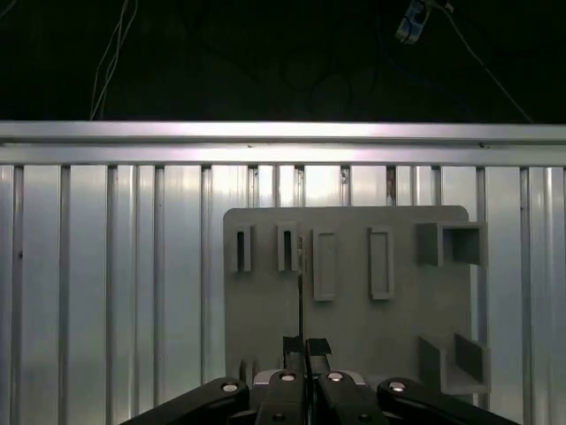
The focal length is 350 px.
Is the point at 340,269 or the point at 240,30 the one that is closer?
the point at 340,269

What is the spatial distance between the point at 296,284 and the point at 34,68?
4.219 ft

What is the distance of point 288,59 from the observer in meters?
1.132

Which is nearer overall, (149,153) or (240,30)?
(149,153)

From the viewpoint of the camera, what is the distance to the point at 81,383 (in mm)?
291

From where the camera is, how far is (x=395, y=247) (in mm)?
293

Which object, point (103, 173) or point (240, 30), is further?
point (240, 30)

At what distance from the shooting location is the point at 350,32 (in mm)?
1141

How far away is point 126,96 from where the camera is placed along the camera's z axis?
111.9 centimetres

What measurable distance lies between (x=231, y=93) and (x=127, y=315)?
37.83 inches

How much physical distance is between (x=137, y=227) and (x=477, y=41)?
1304 millimetres

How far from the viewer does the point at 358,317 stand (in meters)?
0.290

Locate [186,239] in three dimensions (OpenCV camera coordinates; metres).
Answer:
(-0.081, 0.018, 0.297)

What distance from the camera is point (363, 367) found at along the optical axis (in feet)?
0.949

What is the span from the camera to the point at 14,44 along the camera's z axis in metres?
1.130

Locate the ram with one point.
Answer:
[302,283]

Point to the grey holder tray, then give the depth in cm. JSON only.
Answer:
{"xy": [363, 300], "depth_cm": 29.0}

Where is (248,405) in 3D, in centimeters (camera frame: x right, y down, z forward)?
(-1.0, 5.6, 10.3)

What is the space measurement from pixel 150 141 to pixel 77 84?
3.459 feet
